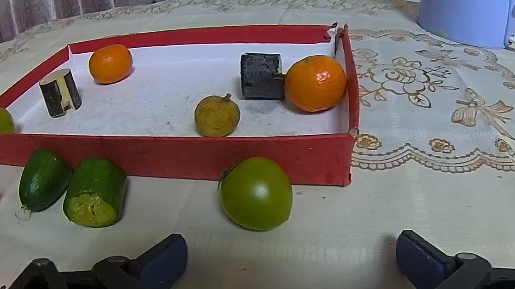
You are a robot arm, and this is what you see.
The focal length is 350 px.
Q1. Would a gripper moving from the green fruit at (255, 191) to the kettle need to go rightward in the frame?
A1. yes

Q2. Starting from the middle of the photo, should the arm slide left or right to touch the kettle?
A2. right

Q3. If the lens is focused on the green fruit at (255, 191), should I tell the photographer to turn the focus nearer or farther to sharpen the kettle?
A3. farther

